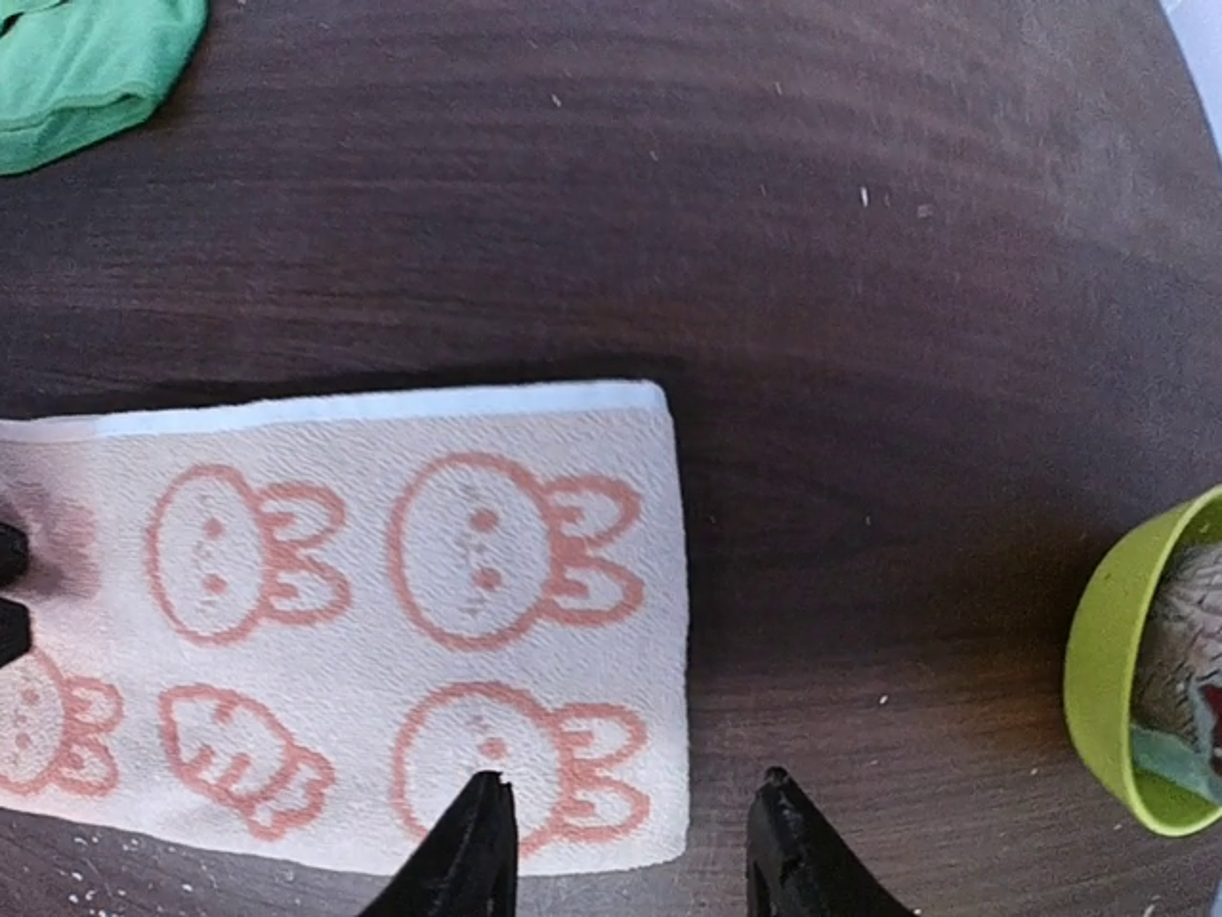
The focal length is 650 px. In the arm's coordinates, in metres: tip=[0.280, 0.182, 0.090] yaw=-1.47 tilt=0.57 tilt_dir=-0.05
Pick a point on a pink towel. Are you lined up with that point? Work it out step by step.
Pink towel: at (316, 610)
Going straight down, the gripper lands at: (607, 710)
Offset right in the image ~ -0.076 m
Offset up in the image ~ 0.024 m
Image right, in the arm's axes = (cos(yaw), sin(yaw)) = (cos(-1.47), sin(-1.47)) = (0.101, -0.995)
Image up, in the arm's axes = (-sin(yaw), cos(yaw)) = (0.995, 0.101)
Move = offset right * image right + offset up * image up = -0.076 * (0.101, -0.995) + 0.024 * (0.995, 0.101) = (0.016, 0.078) m
New position = tip + move = (0.280, 0.182) + (0.016, 0.078) = (0.296, 0.260) m
Length of the move = sqrt(0.016**2 + 0.078**2) = 0.080 m
Lined up (within 0.02 m)? 0.080 >= 0.02, so no
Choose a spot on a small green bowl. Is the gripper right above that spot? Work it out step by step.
Small green bowl: at (1104, 639)
Going straight down, the gripper lands at: (607, 710)
Offset right in the image ~ 0.142 m
Offset up in the image ~ 0.007 m
Image right, in the arm's axes = (cos(yaw), sin(yaw)) = (cos(-1.47), sin(-1.47)) = (0.101, -0.995)
Image up, in the arm's axes = (-sin(yaw), cos(yaw)) = (0.995, 0.101)
Move = offset right * image right + offset up * image up = 0.142 * (0.101, -0.995) + 0.007 * (0.995, 0.101) = (0.021, -0.141) m
New position = tip + move = (0.280, 0.182) + (0.021, -0.141) = (0.301, 0.041) m
Length of the move = sqrt(0.021**2 + (-0.141)**2) = 0.143 m
Lined up (within 0.02 m)? 0.143 >= 0.02, so no
